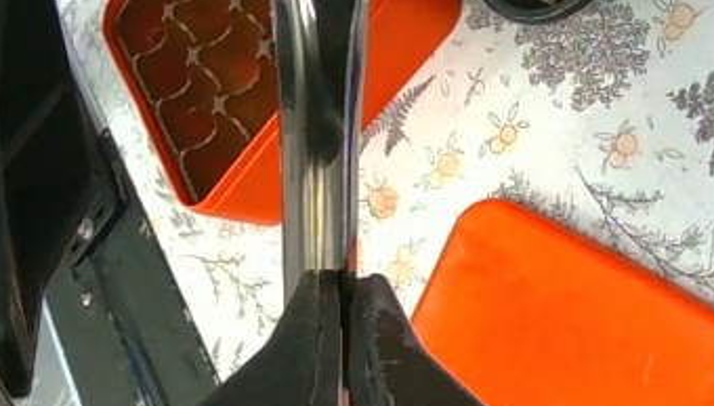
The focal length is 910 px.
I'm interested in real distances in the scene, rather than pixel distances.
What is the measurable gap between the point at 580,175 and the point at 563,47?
6.3cm

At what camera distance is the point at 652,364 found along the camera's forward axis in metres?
0.368

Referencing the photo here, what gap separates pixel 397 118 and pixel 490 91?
5.8 cm

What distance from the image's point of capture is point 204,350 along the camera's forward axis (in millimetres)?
557

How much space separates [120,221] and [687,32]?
402mm

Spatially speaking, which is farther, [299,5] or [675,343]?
[675,343]

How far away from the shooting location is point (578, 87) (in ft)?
1.370

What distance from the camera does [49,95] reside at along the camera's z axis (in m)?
0.183

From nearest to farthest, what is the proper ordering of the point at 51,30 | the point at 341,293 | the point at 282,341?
the point at 282,341
the point at 341,293
the point at 51,30

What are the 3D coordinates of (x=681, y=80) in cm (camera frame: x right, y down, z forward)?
(13.8, -5.2, 38.6)

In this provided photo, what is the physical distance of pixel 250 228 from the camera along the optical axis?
0.547 metres

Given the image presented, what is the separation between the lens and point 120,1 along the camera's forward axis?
1.903 ft

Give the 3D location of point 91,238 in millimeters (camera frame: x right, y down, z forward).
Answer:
(-190, 25, 648)

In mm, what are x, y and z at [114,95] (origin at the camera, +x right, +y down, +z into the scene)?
(-178, -79, 665)

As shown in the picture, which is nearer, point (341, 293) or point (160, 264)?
point (341, 293)

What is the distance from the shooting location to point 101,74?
682 millimetres

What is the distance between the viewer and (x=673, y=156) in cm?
38.3

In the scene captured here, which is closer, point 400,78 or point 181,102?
point 400,78

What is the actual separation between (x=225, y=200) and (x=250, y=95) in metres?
0.062

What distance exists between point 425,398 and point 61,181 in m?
0.119

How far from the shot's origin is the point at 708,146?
0.374m

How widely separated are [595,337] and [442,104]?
0.480 ft

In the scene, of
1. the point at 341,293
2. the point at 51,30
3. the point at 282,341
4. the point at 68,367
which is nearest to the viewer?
the point at 282,341
